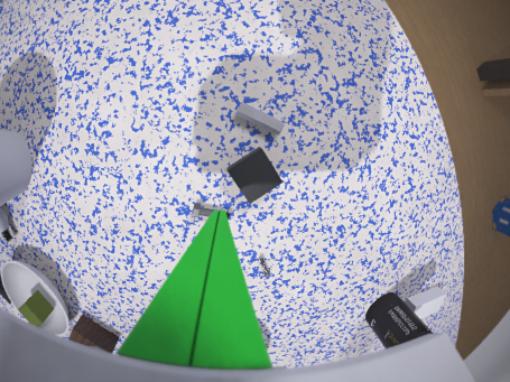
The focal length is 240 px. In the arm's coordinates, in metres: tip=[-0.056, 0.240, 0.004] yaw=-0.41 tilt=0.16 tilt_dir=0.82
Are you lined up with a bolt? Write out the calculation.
Bolt: at (204, 212)
Spot straight below the gripper: (221, 195)
Error right in the picture ≈ -0.012 m
Error up in the picture ≈ -0.010 m
Picture right, in the arm's axes = (cos(yaw), sin(yaw)) = (cos(-0.41), sin(-0.41)) = (0.917, -0.399)
Picture up, in the arm's axes = (-sin(yaw), cos(yaw)) = (0.399, 0.917)
Move = error right × picture right + error up × picture up = -0.012 × (0.917, -0.399) + (-0.010) × (0.399, 0.917) = (-0.015, -0.004) m
New position = tip + move = (-0.056, 0.240) + (-0.015, -0.004) = (-0.071, 0.236) m
Length of the move = √((-0.015)² + (-0.004)²) = 0.016 m
Lined up (within 0.02 m)? 0.016 < 0.02, so yes
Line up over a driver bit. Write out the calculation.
Driver bit: at (259, 118)
Spot straight below the gripper: (221, 195)
Error right in the picture ≈ 0.026 m
Error up in the picture ≈ 0.056 m
Picture right, in the arm's axes = (cos(yaw), sin(yaw)) = (cos(-0.41), sin(-0.41)) = (0.917, -0.399)
Picture up, in the arm's axes = (-sin(yaw), cos(yaw)) = (0.399, 0.917)
Move = error right × picture right + error up × picture up = 0.026 × (0.917, -0.399) + 0.056 × (0.399, 0.917) = (0.046, 0.041) m
New position = tip + move = (-0.056, 0.240) + (0.046, 0.041) = (-0.010, 0.281) m
Length of the move = √(0.046² + 0.041²) = 0.062 m
Lined up already (within 0.02 m)? 0.062 ≥ 0.02, so no
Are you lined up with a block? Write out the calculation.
Block: at (255, 175)
Spot straight below the gripper: (221, 195)
Error right in the picture ≈ 0.023 m
Error up in the picture ≈ 0.018 m
Picture right, in the arm's axes = (cos(yaw), sin(yaw)) = (cos(-0.41), sin(-0.41)) = (0.917, -0.399)
Picture up, in the arm's axes = (-sin(yaw), cos(yaw)) = (0.399, 0.917)
Move = error right × picture right + error up × picture up = 0.023 × (0.917, -0.399) + 0.018 × (0.399, 0.917) = (0.028, 0.007) m
New position = tip + move = (-0.056, 0.240) + (0.028, 0.007) = (-0.028, 0.247) m
Length of the move = √(0.028² + 0.007²) = 0.029 m
Lined up (within 0.02 m)? 0.029 ≥ 0.02, so no
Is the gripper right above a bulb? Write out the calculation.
Bulb: at (1, 223)
Spot straight below the gripper: (221, 195)
Error right in the picture ≈ -0.227 m
Error up in the picture ≈ -0.028 m
Picture right, in the arm's axes = (cos(yaw), sin(yaw)) = (cos(-0.41), sin(-0.41)) = (0.917, -0.399)
Picture up, in the arm's axes = (-sin(yaw), cos(yaw)) = (0.399, 0.917)
Move = error right × picture right + error up × picture up = -0.227 × (0.917, -0.399) + (-0.028) × (0.399, 0.917) = (-0.219, 0.065) m
New position = tip + move = (-0.056, 0.240) + (-0.219, 0.065) = (-0.275, 0.305) m
Length of the move = √((-0.219)² + 0.065²) = 0.228 m
Lined up (within 0.02 m)? 0.228 ≥ 0.02, so no
